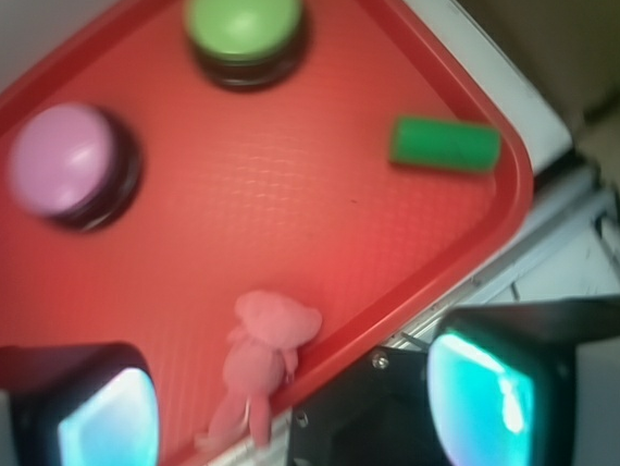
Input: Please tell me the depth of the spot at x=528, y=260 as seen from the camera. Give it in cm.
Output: 24
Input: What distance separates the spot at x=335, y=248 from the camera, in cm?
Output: 24
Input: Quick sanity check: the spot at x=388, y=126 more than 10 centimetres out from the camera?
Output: Yes
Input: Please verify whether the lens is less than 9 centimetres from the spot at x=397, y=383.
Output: No
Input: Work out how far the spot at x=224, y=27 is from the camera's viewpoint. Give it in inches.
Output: 9
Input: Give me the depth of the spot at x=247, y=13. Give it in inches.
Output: 9
